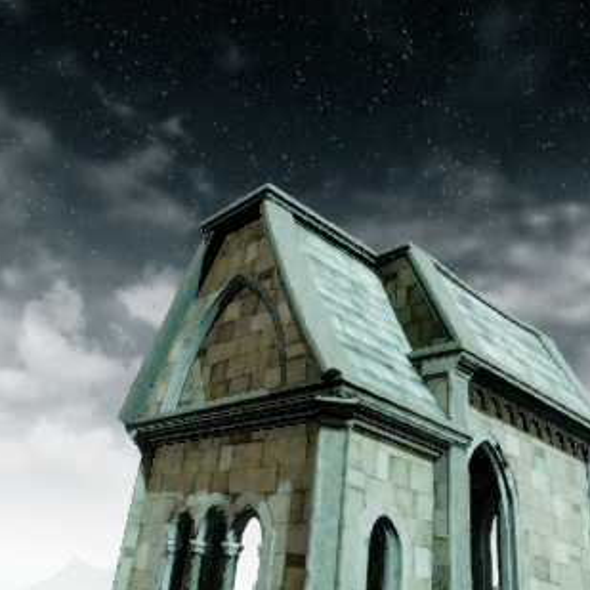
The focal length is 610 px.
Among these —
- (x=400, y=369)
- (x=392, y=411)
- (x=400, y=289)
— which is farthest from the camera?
(x=400, y=289)

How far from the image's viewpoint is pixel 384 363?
451 inches

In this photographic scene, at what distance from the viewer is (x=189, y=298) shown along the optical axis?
45.9 feet

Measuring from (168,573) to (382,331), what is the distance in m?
6.30

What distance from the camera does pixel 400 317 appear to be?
44.9 ft

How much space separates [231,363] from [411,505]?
4.38 m

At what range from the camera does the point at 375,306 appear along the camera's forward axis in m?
13.4

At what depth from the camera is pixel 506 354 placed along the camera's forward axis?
13.8 m

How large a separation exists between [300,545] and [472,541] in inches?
354

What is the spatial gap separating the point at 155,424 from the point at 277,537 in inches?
176

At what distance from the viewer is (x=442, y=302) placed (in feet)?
41.9

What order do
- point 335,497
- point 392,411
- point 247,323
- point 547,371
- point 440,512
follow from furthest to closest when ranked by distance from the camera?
point 547,371 > point 247,323 > point 440,512 > point 392,411 > point 335,497

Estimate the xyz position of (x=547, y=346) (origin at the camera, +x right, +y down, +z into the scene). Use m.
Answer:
(6.85, 1.52, 17.14)

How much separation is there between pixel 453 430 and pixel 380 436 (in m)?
1.53

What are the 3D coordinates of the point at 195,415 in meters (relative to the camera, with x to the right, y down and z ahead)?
(-1.99, 2.47, 12.06)

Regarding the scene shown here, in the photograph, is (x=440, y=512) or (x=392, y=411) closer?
(x=392, y=411)

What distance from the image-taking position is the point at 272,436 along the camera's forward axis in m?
10.8

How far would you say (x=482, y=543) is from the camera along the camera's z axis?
53.5 ft

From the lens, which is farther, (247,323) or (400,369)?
(247,323)

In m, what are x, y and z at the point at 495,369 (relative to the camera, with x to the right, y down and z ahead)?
(3.96, 1.56, 12.39)

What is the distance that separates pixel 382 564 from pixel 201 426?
4250mm

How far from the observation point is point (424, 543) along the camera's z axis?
10.5m

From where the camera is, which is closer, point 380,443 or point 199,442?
point 380,443
